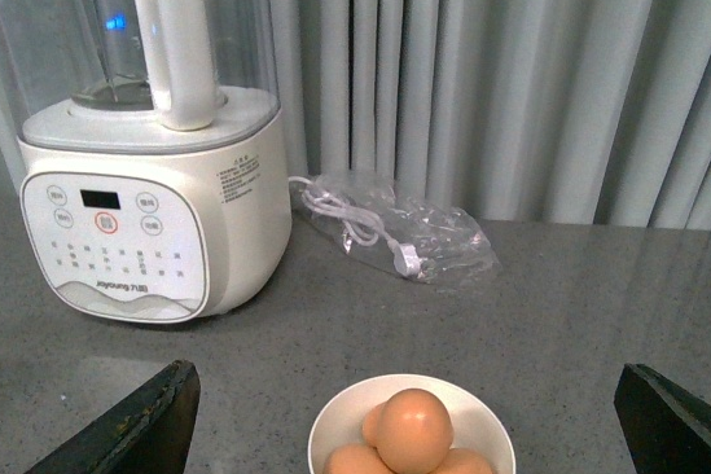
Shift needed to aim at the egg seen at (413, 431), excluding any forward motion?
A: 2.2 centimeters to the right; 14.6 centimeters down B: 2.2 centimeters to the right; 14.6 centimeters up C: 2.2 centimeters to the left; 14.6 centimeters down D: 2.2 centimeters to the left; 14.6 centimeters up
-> A
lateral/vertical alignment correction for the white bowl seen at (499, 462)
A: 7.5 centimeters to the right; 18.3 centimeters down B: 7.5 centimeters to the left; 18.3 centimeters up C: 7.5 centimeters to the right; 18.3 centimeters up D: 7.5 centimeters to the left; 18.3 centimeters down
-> A
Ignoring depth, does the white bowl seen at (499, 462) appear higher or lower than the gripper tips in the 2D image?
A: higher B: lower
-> B
